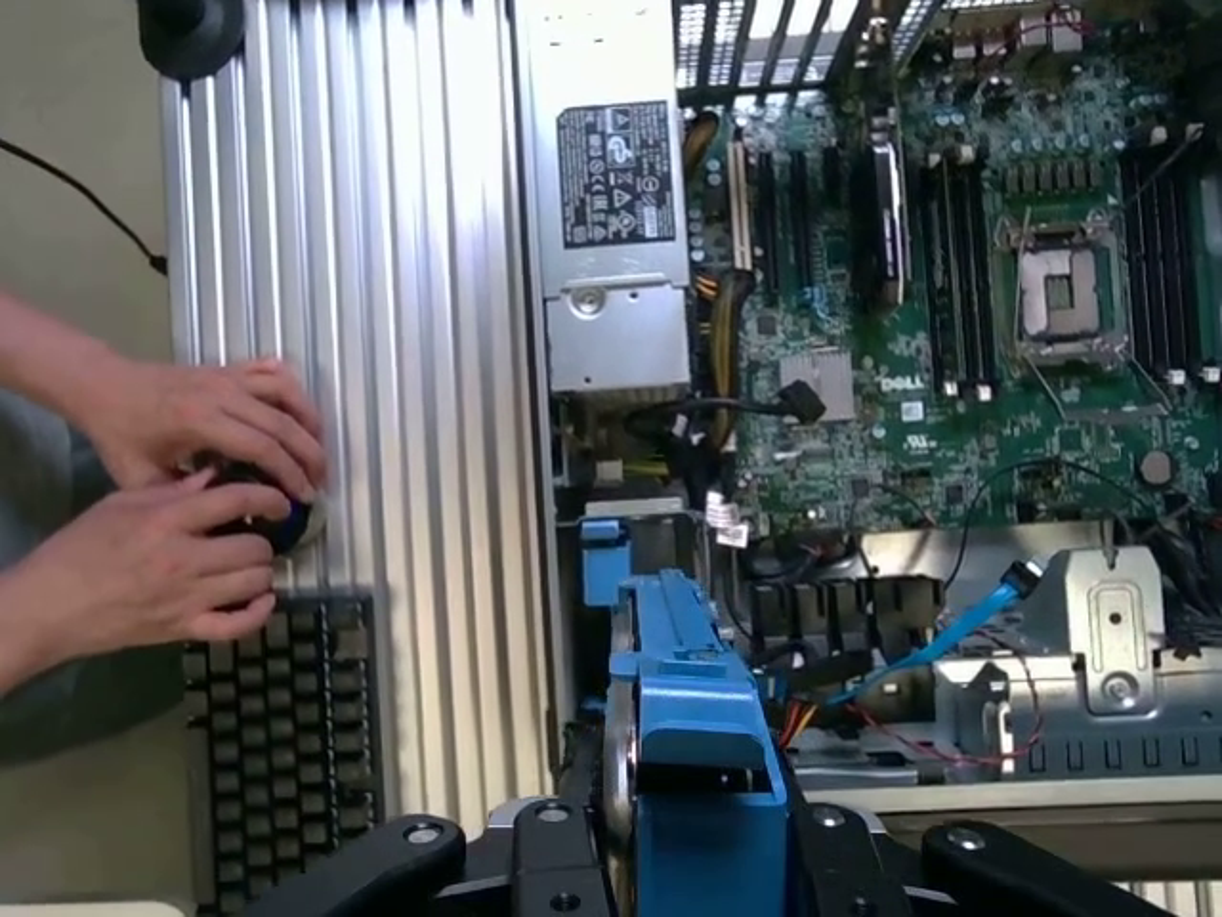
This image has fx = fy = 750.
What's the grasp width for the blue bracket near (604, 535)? 21 mm
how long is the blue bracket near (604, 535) 41 mm
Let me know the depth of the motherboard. 470 mm
